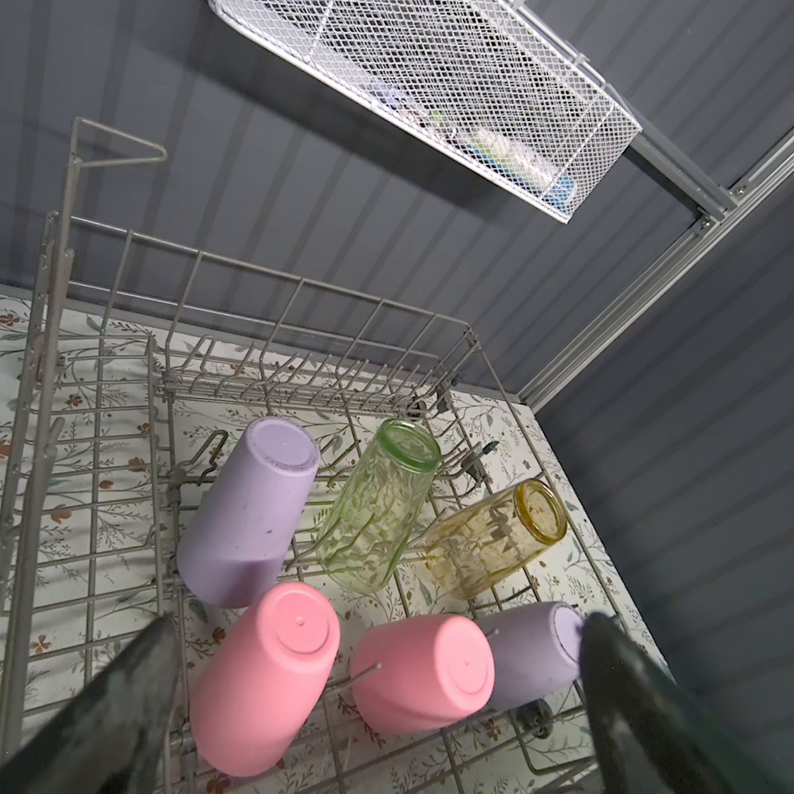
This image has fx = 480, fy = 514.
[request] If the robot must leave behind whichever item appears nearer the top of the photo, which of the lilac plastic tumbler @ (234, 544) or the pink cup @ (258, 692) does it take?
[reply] The pink cup.
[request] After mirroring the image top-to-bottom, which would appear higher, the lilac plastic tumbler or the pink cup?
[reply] The pink cup.
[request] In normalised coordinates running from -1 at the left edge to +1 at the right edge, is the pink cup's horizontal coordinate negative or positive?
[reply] Negative.
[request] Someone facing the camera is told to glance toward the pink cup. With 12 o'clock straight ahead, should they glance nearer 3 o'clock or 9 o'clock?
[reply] 3 o'clock.
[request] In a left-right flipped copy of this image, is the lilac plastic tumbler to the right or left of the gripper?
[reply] Right.
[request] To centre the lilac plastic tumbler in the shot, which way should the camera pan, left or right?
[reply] Left.
